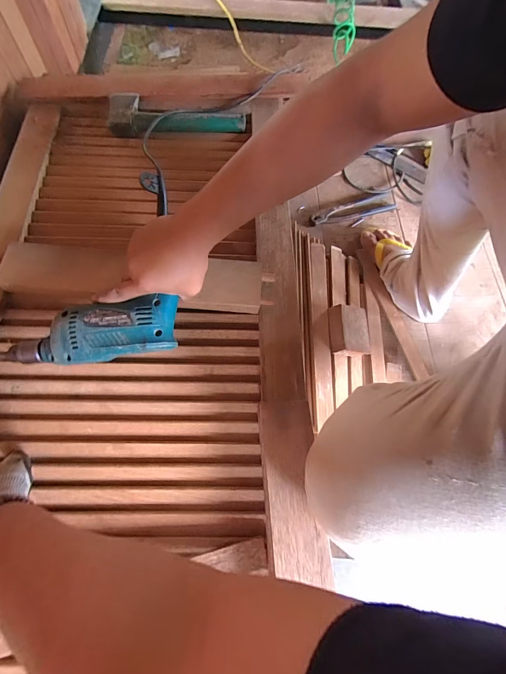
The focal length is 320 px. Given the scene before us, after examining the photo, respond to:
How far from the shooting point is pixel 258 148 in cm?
29.4

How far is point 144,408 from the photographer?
0.433 metres

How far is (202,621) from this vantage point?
167mm

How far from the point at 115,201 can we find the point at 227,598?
0.544m

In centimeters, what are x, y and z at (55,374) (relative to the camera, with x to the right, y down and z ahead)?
(-28.0, 4.6, 43.6)

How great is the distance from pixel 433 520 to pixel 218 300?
1.029ft

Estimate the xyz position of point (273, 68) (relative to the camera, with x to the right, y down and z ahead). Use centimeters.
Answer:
(13.8, -196.9, 204.7)

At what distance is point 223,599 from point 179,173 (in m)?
0.574

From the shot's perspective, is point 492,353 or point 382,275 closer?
point 492,353

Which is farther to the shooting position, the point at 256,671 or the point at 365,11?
the point at 365,11

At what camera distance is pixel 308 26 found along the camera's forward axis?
1030 millimetres

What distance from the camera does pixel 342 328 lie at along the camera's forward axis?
594 mm

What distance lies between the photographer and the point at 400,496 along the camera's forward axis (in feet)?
0.947

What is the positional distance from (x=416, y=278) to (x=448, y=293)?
56 mm

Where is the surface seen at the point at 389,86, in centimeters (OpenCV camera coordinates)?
(11.4, -21.5, 24.9)

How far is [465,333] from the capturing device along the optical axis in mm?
700

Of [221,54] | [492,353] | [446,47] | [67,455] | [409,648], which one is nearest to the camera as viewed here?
[409,648]

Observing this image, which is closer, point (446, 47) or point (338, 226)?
point (446, 47)

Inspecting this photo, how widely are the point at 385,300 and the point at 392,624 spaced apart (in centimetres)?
61.4

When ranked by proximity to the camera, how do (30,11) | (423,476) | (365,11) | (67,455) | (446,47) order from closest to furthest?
(446,47) → (423,476) → (67,455) → (30,11) → (365,11)

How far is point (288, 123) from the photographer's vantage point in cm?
28.2

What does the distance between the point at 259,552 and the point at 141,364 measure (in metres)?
0.265

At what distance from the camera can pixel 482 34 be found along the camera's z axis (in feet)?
0.647
